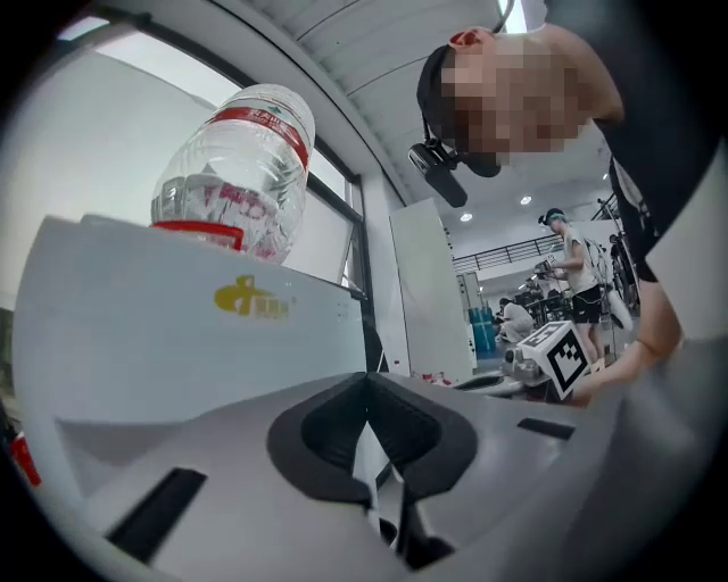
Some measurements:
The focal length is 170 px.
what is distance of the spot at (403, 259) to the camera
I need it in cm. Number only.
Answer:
133.5
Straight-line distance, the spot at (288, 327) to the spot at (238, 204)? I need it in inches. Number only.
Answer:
5.7
